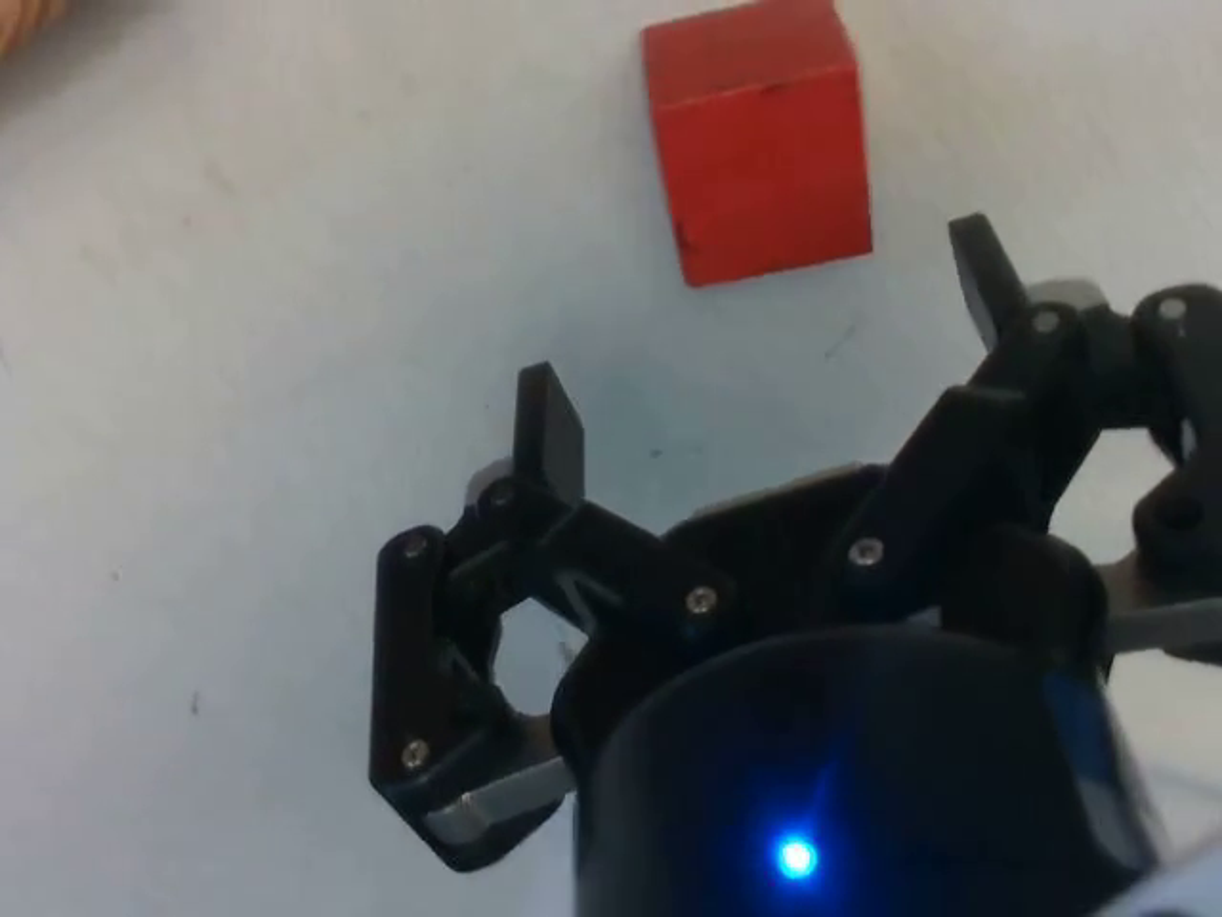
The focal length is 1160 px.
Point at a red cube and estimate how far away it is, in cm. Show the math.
Pixel: (760, 140)
Edges: (657, 158), (863, 117)
Span in pixels = sqrt((863 - 657)**2 + (158 - 117)**2) = 210 px
Actual span ~ 4.7 cm
Depth = focal length * actual span / span in pixels = 1160 * 4.7 / 210 = 26.0 cm
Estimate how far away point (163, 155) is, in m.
0.320
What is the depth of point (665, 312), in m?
0.356
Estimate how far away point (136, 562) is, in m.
0.422
